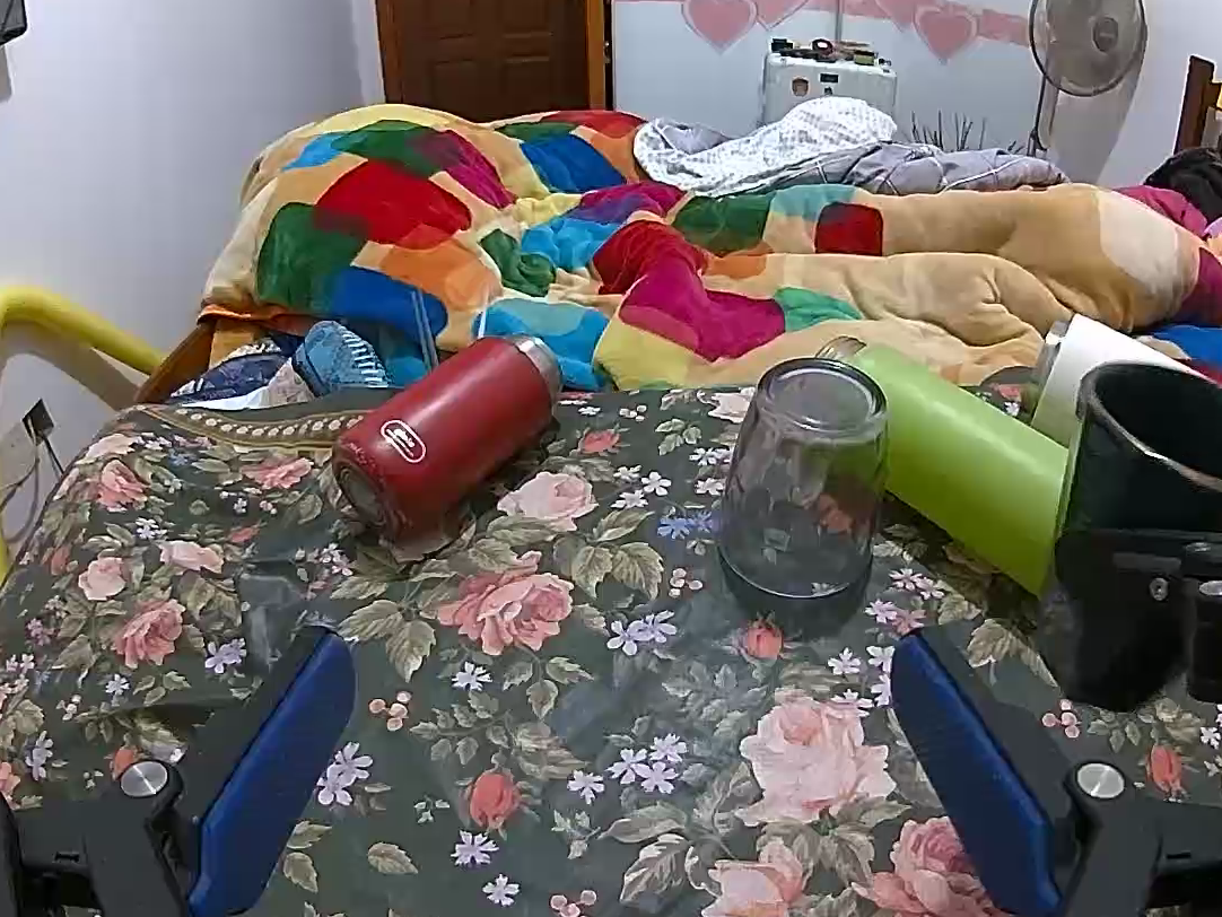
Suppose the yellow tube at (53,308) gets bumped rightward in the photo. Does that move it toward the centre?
yes
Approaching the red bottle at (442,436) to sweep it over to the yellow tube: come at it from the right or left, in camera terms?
right
